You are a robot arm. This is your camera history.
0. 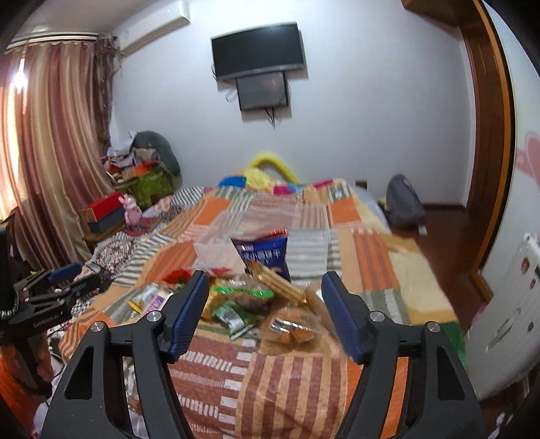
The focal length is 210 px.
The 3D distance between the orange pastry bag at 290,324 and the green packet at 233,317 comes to 0.09 m.
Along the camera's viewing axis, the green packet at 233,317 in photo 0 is 0.28 m out.
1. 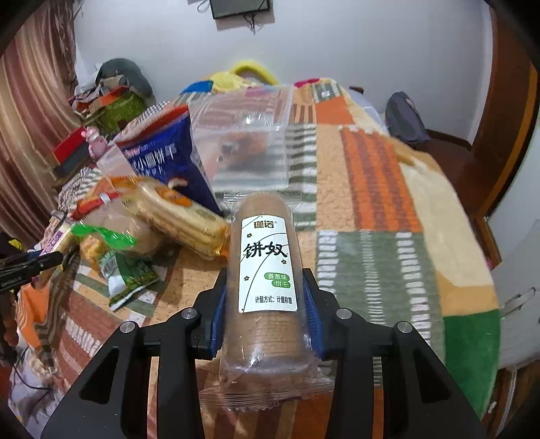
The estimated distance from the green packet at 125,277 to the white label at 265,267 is 0.13 m.
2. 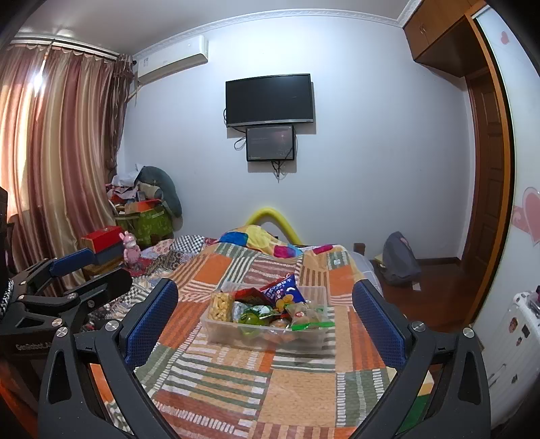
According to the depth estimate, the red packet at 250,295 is 0.45 m from the camera.
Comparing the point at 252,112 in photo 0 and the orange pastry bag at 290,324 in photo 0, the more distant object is the point at 252,112 in photo 0.
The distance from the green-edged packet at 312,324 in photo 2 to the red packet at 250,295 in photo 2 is 0.17 m.
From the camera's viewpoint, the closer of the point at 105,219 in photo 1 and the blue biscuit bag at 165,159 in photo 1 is the point at 105,219 in photo 1.
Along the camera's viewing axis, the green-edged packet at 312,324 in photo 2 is 0.32 m out.
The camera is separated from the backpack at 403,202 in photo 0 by 1.38 m.
